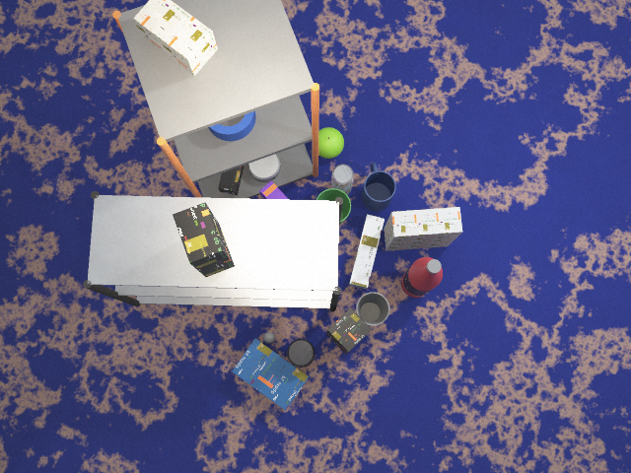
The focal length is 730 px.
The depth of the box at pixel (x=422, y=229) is 1.70 meters.
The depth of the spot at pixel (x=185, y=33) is 1.28 meters.
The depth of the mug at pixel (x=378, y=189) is 1.92 meters.
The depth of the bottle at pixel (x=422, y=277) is 1.65 meters.
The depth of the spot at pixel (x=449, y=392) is 1.83 meters.
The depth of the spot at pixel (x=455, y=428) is 1.81 meters.
